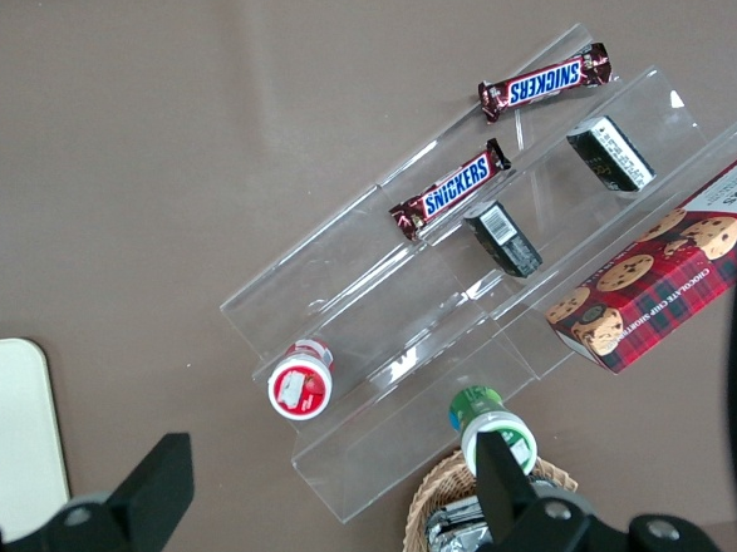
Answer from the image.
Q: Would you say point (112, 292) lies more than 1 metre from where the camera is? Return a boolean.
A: False
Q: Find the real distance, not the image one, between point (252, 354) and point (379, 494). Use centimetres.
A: 21.5 centimetres
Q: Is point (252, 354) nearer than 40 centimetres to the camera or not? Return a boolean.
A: False
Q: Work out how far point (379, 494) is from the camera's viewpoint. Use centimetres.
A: 52.2 centimetres
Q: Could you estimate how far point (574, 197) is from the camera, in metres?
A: 0.585 metres
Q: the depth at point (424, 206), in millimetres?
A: 499 millimetres
